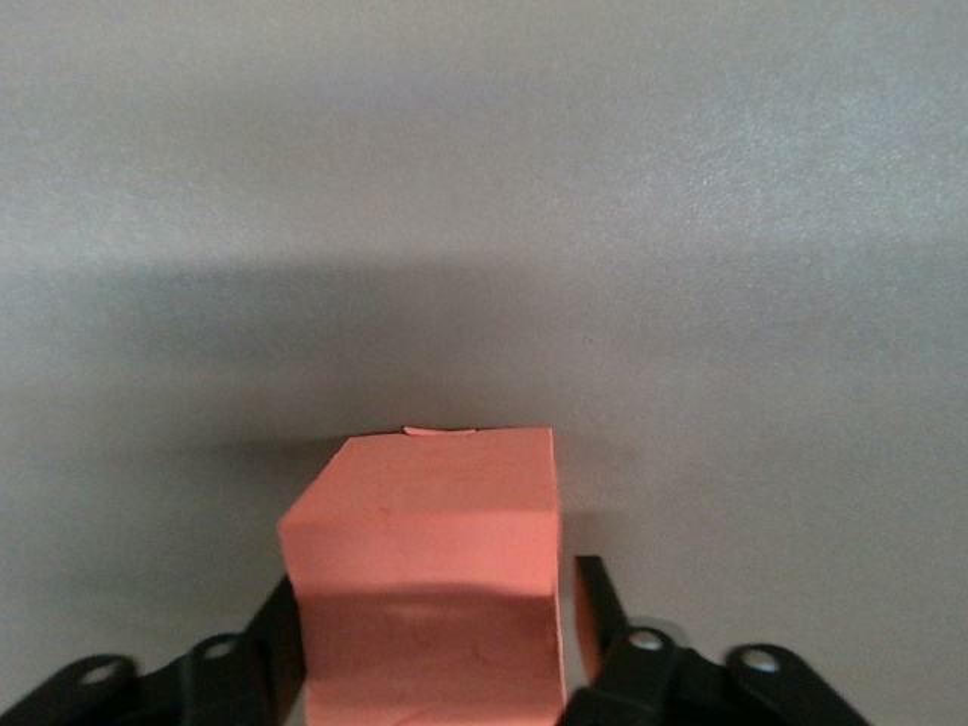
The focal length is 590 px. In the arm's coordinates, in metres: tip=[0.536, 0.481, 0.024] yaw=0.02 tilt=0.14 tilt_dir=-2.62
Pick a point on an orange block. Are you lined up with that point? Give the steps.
Orange block: at (431, 561)
Where the gripper would land: (449, 578)
Gap right in the image ≈ 0.004 m
Gap up in the image ≈ 0.026 m
Image right, in the arm's axes = (cos(yaw), sin(yaw)) = (cos(0.02), sin(0.02)) = (1.000, 0.020)
Image up, in the arm's axes = (-sin(yaw), cos(yaw)) = (-0.020, 1.000)
Move = gap right × image right + gap up × image up = 0.004 × (1.000, 0.020) + 0.026 × (-0.020, 1.000) = (0.003, 0.026) m
Target = tip + move = (0.536, 0.481) + (0.003, 0.026) = (0.539, 0.507) m
Distance to move = √(0.003² + 0.026²) = 0.026 m
Lined up (within 0.02 m)? 0.026 ≥ 0.02, so no
